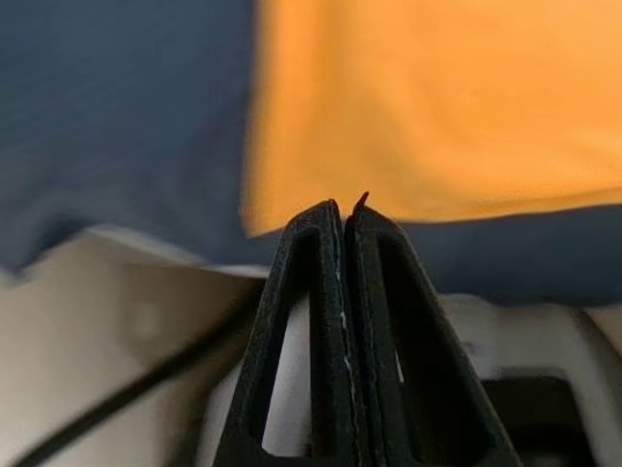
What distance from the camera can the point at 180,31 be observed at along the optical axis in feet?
1.15

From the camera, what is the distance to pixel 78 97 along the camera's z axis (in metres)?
0.36

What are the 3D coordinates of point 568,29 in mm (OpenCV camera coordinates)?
(130, -103, 390)

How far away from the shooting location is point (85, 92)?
35.4 centimetres

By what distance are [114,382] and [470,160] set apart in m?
0.63

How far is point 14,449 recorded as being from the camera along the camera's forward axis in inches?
33.35

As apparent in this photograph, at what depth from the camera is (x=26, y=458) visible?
85.4 cm

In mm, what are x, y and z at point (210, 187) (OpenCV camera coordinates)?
(-54, -25, 407)

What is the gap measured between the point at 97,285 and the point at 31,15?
0.59 m

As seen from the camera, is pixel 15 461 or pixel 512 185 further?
pixel 15 461

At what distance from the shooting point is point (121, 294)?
2.955 ft

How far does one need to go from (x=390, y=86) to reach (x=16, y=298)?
2.147ft

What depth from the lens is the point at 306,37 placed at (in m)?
0.36

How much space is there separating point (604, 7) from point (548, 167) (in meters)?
0.09

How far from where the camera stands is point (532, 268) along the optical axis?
21.16 inches

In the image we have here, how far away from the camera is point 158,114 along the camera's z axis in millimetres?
364

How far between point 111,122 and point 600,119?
0.817 feet

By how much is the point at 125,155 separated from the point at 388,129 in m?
0.13

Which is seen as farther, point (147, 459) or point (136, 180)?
point (147, 459)

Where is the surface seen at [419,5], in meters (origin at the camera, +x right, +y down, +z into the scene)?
(0.052, -0.110, 0.369)

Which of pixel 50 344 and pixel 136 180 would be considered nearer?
pixel 136 180
